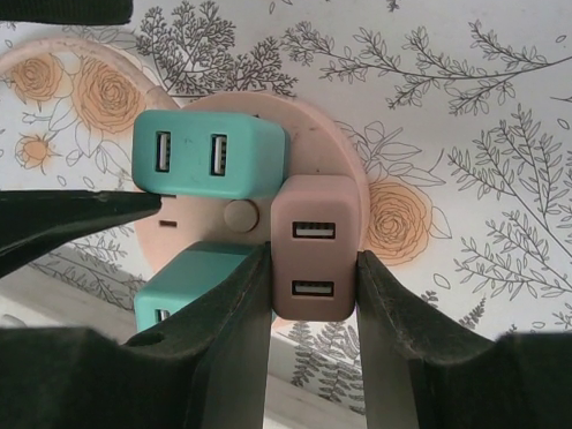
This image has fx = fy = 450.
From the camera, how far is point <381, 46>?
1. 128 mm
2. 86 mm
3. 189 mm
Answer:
3.
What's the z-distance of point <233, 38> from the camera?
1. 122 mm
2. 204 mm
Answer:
2.
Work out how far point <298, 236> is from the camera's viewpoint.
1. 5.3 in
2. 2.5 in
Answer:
1.
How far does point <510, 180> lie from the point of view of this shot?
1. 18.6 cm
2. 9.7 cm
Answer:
1.
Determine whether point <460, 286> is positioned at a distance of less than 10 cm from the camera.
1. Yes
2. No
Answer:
2.
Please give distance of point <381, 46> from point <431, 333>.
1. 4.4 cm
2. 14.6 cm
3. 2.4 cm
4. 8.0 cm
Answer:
2.
